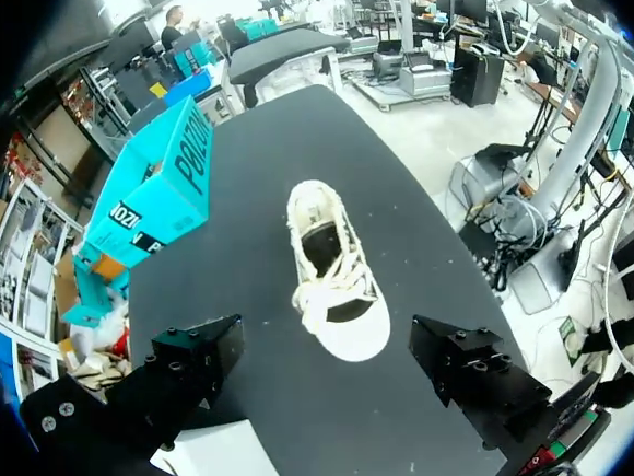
Input: distance from camera to the spot at (220, 229)? Report lengths in cm.
Output: Roughly 41.3 cm.
Input: Could you estimate how far the spot at (373, 78) is from the camera? Report lengths in cm.
Output: I'd say 184.7 cm.
Input: Nearer to camera: the spot at (376, 433), or the spot at (413, 50)?
Output: Looks like the spot at (376, 433).
Input: Depth-wise, which is further back, the spot at (386, 308) or the spot at (273, 64)?
Output: Looks like the spot at (273, 64).
Input: Tell me the distance from the viewpoint to the spot at (379, 193). Report lengths in cm.
Output: It's 37.8 cm away.
Input: Distance, the spot at (373, 78) to the spot at (273, 64)? Report lengths in cm.
Output: Just about 133.1 cm.
